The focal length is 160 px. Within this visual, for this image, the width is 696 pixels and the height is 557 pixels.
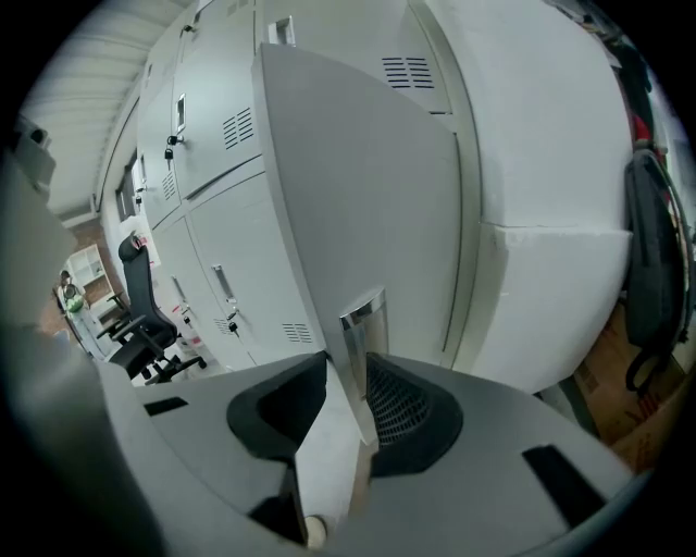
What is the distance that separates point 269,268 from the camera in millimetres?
312

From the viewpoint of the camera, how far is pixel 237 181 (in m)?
0.244

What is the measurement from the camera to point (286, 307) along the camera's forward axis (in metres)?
0.349

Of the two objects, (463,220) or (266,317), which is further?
(266,317)

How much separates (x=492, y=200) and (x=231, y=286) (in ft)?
1.783

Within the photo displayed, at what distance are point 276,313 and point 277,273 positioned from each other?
0.110 metres

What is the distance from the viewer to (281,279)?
0.318 meters

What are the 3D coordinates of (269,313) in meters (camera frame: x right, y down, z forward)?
(-0.189, 0.088, 0.370)

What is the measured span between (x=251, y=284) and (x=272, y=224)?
0.155m

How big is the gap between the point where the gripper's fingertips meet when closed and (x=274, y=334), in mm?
361

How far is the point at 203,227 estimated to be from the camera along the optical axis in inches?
11.82

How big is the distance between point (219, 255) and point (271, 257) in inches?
6.05

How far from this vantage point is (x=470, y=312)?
0.862 ft

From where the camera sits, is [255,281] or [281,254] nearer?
[281,254]

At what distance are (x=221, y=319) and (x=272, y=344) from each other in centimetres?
19.1

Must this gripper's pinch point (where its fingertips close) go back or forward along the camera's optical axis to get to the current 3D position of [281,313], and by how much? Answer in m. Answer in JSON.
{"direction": "forward", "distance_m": 0.255}

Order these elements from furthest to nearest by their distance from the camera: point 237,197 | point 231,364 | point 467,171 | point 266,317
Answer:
point 231,364 → point 266,317 → point 237,197 → point 467,171

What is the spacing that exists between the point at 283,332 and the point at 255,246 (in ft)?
0.729

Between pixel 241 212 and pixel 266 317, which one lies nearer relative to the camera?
pixel 241 212

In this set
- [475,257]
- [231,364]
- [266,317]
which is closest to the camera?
[475,257]

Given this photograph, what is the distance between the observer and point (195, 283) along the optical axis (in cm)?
38.9

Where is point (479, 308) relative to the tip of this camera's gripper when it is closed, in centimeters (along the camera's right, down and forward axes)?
(23.8, 0.1, 13.4)

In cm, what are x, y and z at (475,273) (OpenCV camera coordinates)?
(21.1, -0.6, 23.0)

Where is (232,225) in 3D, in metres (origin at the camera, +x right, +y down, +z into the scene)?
(-0.233, -0.105, 0.285)

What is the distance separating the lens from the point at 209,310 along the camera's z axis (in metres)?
0.429

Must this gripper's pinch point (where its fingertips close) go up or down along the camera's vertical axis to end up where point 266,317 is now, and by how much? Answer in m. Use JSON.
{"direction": "down", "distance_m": 0.045}

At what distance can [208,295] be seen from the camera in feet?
1.301
